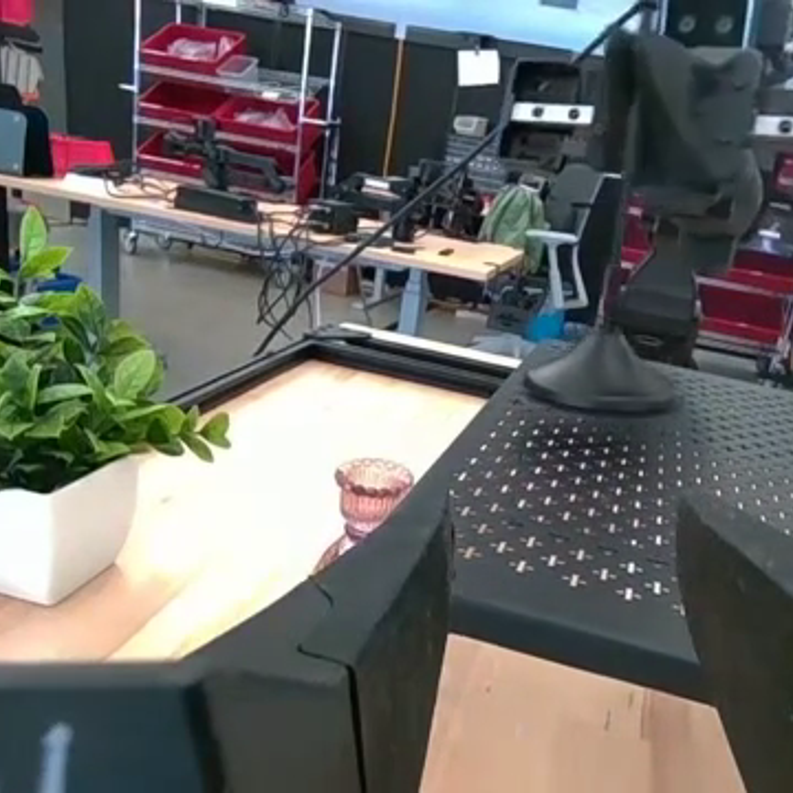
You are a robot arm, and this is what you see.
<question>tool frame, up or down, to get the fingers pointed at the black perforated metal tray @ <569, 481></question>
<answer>Move down.</answer>
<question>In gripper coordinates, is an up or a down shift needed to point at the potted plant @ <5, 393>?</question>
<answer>It's down in the gripper's frame.</answer>
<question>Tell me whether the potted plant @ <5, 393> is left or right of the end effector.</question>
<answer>Easy: left.</answer>
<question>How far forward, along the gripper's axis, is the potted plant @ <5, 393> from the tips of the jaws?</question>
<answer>18.3 centimetres forward.</answer>
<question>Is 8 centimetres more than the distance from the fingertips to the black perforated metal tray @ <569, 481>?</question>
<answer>No</answer>
